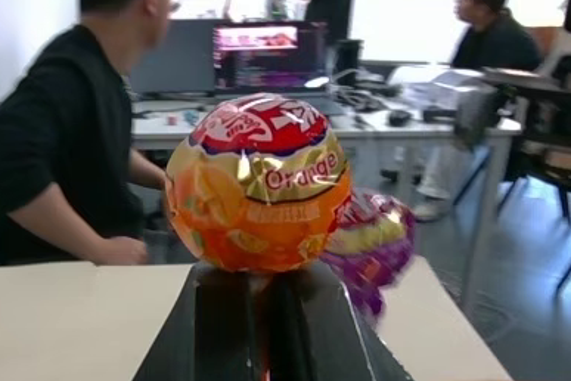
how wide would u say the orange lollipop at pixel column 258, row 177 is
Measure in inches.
It's about 1.0 inches across.
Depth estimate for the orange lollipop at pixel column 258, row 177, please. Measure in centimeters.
Depth: 7.9 centimeters.
